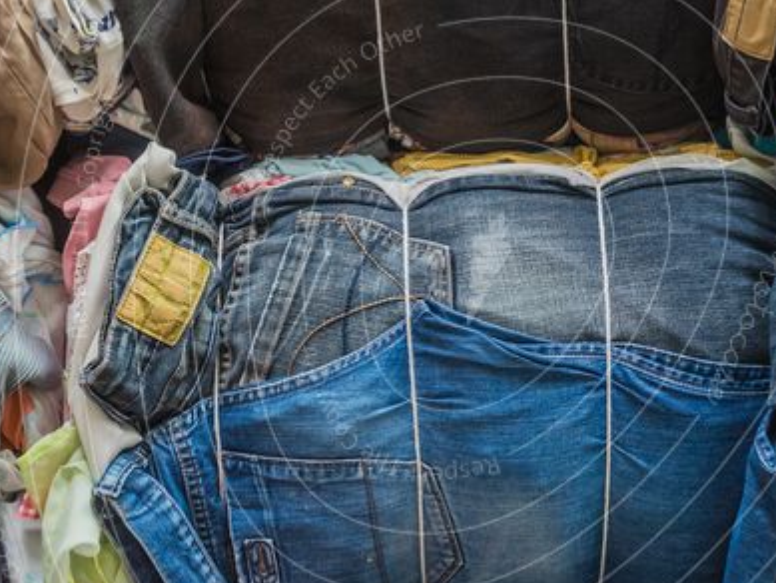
**Question:** What's the distance to the light blue garment seen at 477,418 from the camera position, in meters?
**Answer:** About 1.24 m

